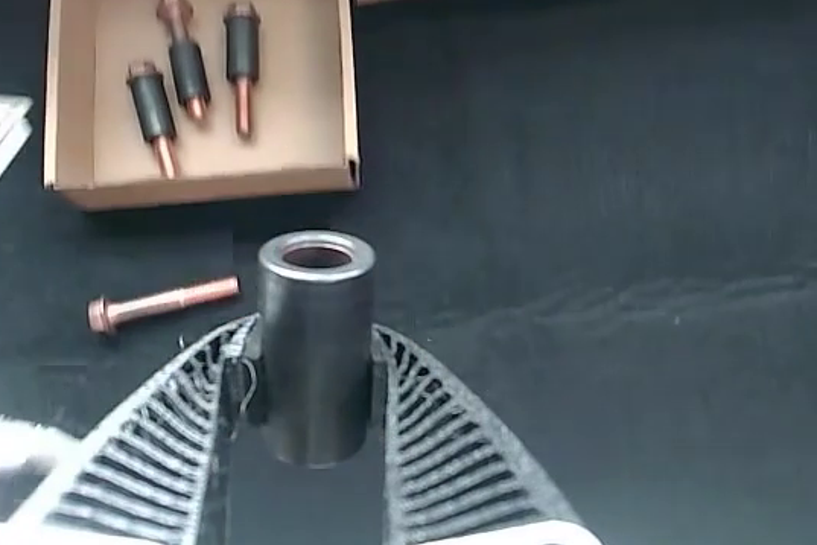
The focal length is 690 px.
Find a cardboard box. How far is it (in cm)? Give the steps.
Pixel: (209, 188)
Opposite edges: (47, 54), (351, 42)
Size in pixels = √((351 - 47)² + (54 - 42)²) = 304 px
Real size ≈ 16.0 cm
Distance from the camera = focal length · real size / size in pixels = 690 · 16.0 / 304 = 36.3 cm
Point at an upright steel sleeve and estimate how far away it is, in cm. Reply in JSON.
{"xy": [314, 318], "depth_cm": 11.0}
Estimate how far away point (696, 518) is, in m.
0.309
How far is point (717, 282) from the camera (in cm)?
33.7
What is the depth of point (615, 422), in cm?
32.5
